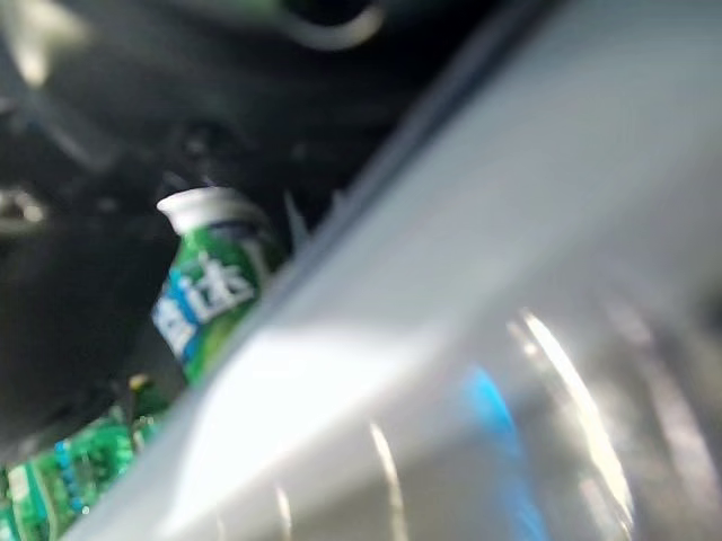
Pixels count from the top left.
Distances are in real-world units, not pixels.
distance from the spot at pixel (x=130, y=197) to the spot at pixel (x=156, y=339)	3.0 cm
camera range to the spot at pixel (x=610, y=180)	8.0 cm
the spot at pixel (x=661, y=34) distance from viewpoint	8.0 cm
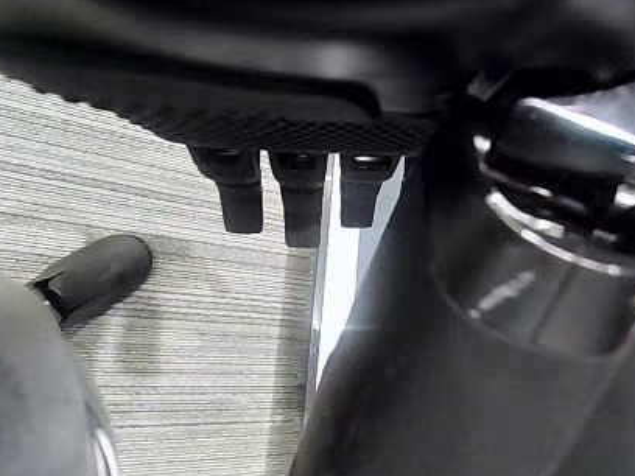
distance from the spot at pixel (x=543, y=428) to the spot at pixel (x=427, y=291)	2.5 cm
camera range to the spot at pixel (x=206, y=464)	57.7 cm
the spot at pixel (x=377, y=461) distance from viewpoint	7.8 cm
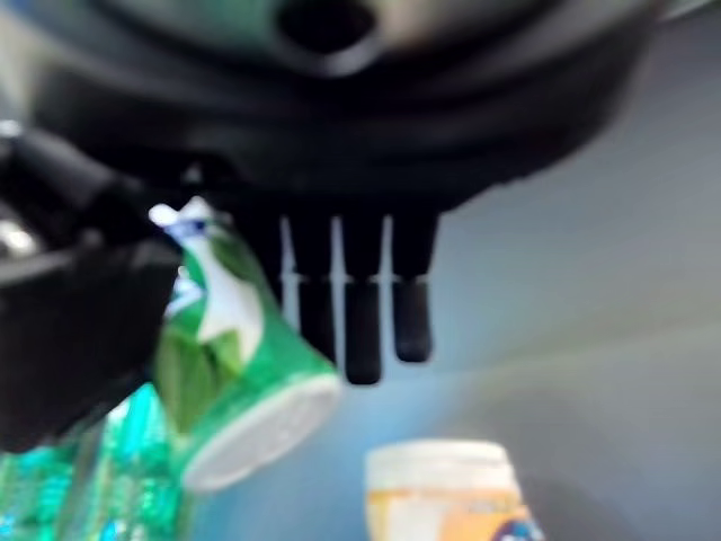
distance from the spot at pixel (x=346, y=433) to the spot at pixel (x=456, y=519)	15.1 cm
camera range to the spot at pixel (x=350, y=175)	7.3 cm
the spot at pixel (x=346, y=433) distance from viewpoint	26.4 cm
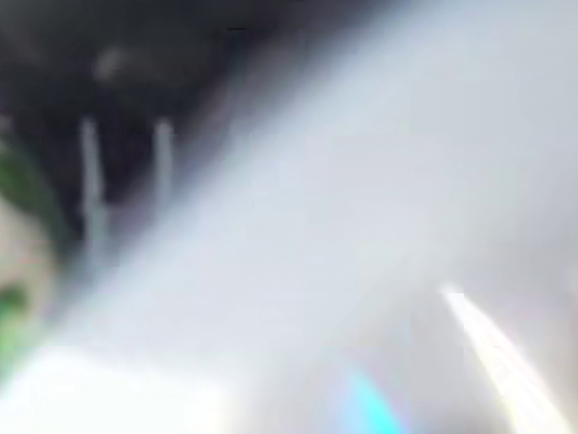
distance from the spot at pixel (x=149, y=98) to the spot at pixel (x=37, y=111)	1.6 cm
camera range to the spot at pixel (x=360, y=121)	11.9 cm
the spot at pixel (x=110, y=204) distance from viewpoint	6.5 cm
